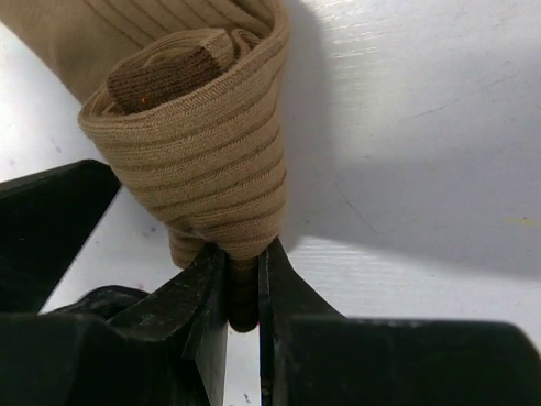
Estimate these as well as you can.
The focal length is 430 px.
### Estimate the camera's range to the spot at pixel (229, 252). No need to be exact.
124 mm

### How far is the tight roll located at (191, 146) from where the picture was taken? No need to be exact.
107 mm

